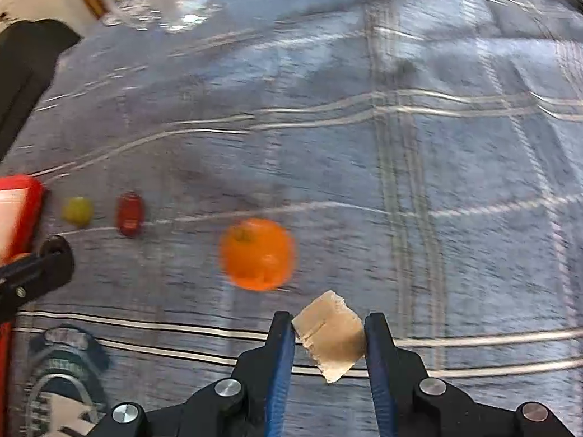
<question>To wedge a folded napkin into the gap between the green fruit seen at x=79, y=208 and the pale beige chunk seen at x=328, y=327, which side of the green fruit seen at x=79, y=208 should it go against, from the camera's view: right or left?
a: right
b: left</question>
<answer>a: right</answer>
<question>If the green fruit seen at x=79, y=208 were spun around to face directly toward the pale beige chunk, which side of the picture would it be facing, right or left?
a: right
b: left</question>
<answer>a: right</answer>
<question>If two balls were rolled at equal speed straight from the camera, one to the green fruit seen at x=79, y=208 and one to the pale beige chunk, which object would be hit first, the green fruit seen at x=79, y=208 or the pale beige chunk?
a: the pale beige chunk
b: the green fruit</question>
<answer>a: the pale beige chunk</answer>
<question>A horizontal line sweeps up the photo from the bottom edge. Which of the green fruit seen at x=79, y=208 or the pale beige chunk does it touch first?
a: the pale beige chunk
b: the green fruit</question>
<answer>a: the pale beige chunk</answer>
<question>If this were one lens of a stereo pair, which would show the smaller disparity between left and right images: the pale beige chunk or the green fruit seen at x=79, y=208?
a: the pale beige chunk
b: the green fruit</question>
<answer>b: the green fruit</answer>
